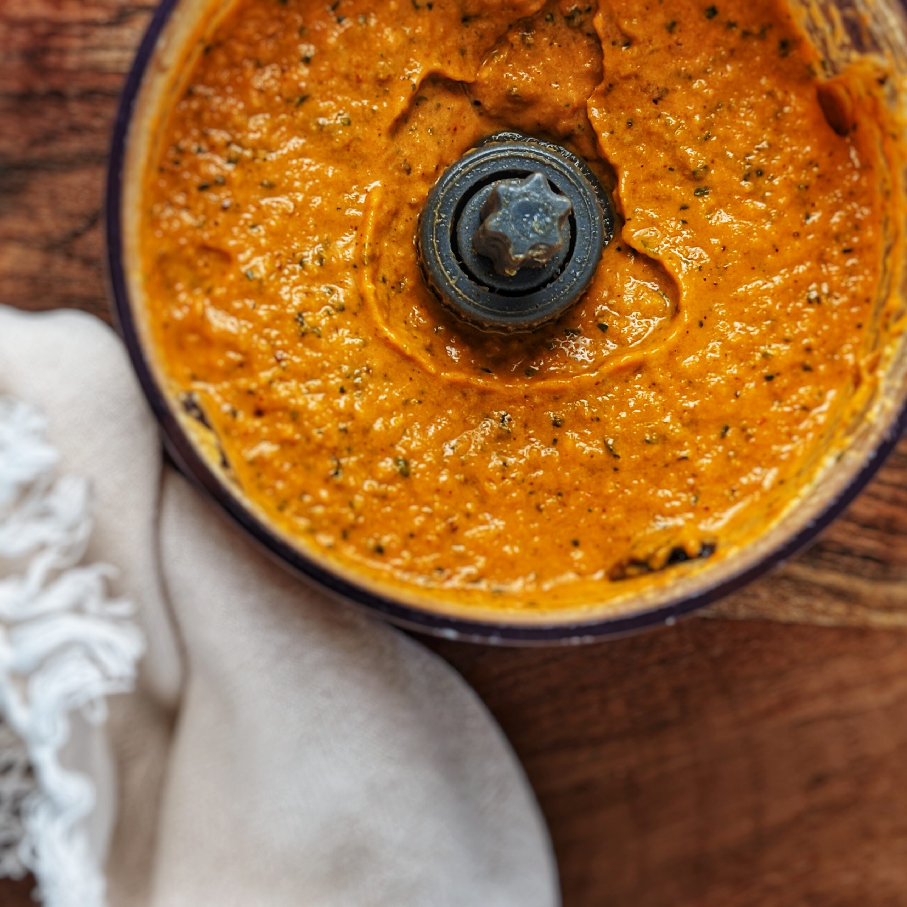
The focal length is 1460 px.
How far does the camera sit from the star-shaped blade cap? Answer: 0.257 metres
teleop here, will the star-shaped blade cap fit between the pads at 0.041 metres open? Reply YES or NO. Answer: YES
